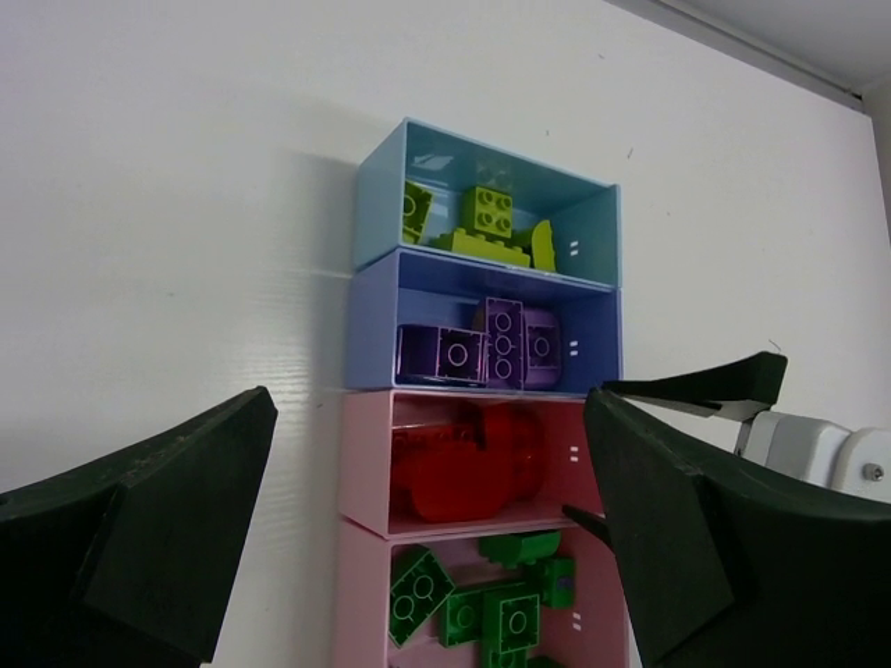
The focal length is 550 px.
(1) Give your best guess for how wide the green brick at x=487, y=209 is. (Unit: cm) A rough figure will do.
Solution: 4 centimeters
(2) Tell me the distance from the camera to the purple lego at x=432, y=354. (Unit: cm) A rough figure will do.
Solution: 32 centimeters
